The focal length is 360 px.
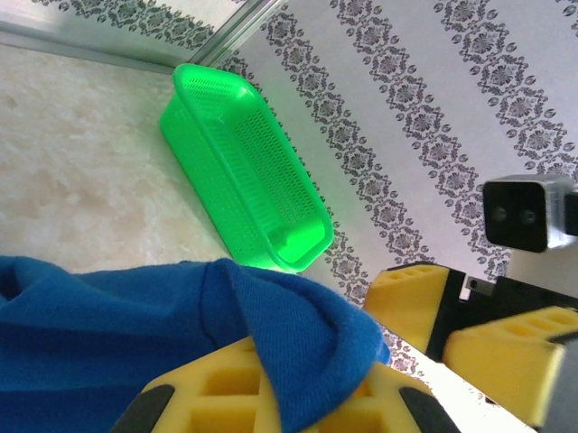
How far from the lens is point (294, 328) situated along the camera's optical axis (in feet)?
0.25

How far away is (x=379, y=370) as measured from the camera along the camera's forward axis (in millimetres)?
70

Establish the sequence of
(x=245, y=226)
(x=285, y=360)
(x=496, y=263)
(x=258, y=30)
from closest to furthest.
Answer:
(x=285, y=360) < (x=245, y=226) < (x=496, y=263) < (x=258, y=30)

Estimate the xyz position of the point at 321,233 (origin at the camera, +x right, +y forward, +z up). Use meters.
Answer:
(0.075, 0.706, -0.027)

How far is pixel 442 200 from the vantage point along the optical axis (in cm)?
64.1

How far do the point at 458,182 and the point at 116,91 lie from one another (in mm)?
589

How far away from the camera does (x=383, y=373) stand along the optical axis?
6.9 centimetres

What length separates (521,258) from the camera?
0.21 metres

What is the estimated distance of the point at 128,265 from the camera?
1.413 feet

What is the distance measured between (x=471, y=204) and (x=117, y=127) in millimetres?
593

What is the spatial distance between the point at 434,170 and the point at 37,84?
61.8 centimetres

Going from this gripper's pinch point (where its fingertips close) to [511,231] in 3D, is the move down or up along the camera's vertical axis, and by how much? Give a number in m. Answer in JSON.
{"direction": "up", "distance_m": 0.027}

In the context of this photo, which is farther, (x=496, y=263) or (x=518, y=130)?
(x=496, y=263)

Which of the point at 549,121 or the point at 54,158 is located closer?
the point at 54,158

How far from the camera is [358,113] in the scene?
669mm

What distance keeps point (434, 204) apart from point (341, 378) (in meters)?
0.65

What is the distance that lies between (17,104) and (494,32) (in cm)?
67.5

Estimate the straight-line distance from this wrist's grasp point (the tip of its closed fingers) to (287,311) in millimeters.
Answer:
18

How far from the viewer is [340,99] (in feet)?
2.22

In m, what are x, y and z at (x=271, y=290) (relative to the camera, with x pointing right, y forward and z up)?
(-0.003, 0.089, -0.018)

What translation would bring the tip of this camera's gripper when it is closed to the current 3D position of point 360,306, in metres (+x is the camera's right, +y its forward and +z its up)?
(0.165, 0.663, -0.151)

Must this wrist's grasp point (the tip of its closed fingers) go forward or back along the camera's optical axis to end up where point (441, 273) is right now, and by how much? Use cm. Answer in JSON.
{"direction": "forward", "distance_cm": 13.3}

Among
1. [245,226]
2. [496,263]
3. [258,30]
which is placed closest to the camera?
[245,226]

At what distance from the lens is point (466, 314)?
233mm

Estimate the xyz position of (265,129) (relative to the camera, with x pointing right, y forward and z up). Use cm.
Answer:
(-3.7, 73.6, 18.7)

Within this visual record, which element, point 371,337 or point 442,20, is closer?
point 371,337

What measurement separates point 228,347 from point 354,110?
25.70 inches
